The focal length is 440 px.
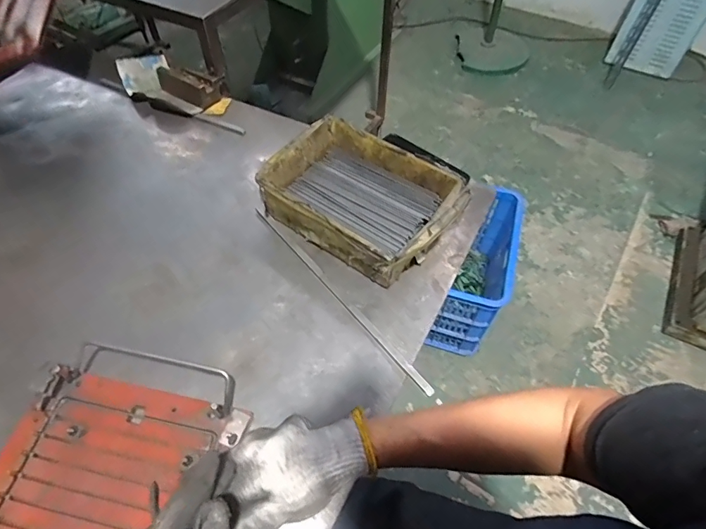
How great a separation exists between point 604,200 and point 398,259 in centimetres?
141.6

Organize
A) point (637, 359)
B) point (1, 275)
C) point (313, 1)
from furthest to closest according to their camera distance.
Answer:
point (313, 1), point (637, 359), point (1, 275)

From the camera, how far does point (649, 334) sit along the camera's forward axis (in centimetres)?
133.9

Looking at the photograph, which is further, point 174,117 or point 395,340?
point 174,117

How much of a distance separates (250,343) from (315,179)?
0.273m

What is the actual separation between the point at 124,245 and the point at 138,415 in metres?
0.252

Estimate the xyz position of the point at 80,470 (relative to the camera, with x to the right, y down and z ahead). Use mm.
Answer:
(-280, 211, 432)

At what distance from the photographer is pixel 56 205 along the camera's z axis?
0.633m

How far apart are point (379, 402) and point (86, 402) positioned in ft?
1.084

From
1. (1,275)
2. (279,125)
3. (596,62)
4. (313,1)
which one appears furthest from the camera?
(596,62)

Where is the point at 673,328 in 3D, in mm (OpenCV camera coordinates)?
(921, 186, 1319)

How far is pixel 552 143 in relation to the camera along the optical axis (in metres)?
1.807

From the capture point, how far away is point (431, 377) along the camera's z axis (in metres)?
1.273

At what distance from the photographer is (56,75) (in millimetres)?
873

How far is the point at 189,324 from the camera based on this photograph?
0.536 m

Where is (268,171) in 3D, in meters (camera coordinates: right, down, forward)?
(-0.119, -0.130, 0.604)

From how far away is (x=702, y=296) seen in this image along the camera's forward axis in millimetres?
1269

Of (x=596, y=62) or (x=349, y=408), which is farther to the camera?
(x=596, y=62)

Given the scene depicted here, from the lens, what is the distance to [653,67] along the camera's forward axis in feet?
6.747

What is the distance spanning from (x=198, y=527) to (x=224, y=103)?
2.400ft

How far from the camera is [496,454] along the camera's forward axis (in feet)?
1.209

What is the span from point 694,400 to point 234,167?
2.080ft

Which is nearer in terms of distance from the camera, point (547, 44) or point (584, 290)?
point (584, 290)
